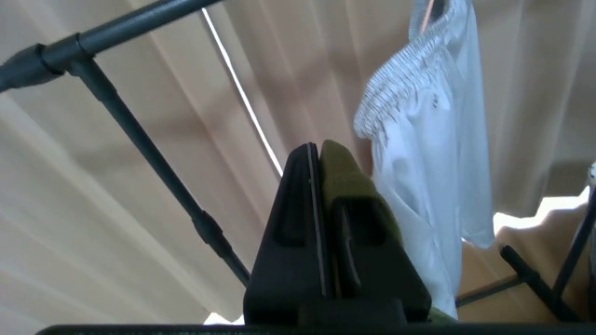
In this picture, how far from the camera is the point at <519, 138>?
The camera is 90.3 cm from the point at <519, 138>.

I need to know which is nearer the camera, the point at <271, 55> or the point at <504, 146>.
Pretty sure it's the point at <271, 55>.

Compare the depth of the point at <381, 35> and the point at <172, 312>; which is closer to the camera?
It's the point at <381, 35>.

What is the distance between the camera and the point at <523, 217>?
Its depth is about 115.9 cm.

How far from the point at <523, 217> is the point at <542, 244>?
Just about 11.6 cm.

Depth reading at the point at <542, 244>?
The depth is 107.9 cm.

